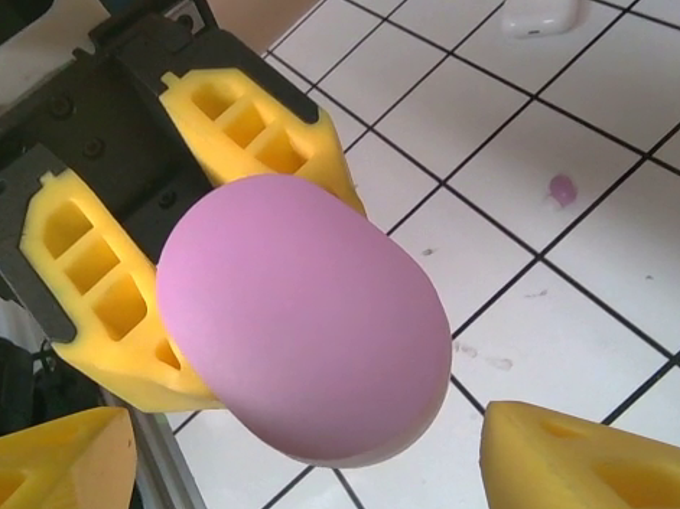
| tool tip to the tile at pixel <664, 251> (centimetres) | 34.4 |
